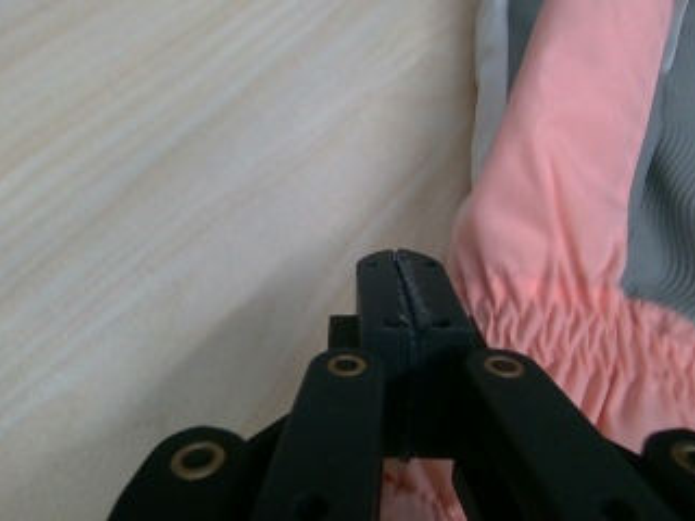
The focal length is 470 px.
Input: Tell me the distance between the camera and the gathered cuff @ <557, 326>. Reply in plain English.
Output: Along the camera's viewing axis, the gathered cuff @ <557, 326> is 13.0 cm out.
Input: What's the range from the camera to the spot at pixel <235, 42>? Reply in plain English.
Output: From where the picture was taken, the spot at pixel <235, 42> is about 15.7 cm away.
Input: How far is the spot at pixel <626, 116> from where the picture was taken? Reply in plain English.
Output: Seen from the camera, the spot at pixel <626, 116> lies at a depth of 15.0 cm.
Input: Which is farther from the spot the photo was taken from, the spot at pixel <672, 174> or the spot at pixel <659, 354>? Reply in plain English.
Output: From the camera's viewpoint, the farther of the spot at pixel <672, 174> and the spot at pixel <659, 354> is the spot at pixel <672, 174>.
Input: Find the depth of the spot at pixel <302, 367>. Reply in plain English.
Output: Seen from the camera, the spot at pixel <302, 367> lies at a depth of 13.0 cm.
Input: What's the range from the camera to the spot at pixel <87, 268>? Reply in plain English.
Output: Looking through the camera, the spot at pixel <87, 268> is about 12.9 cm away.
Input: The spot at pixel <3, 374> is how far from the camera? Reply in plain English.
Output: The picture puts the spot at pixel <3, 374> at a depth of 11.9 cm.
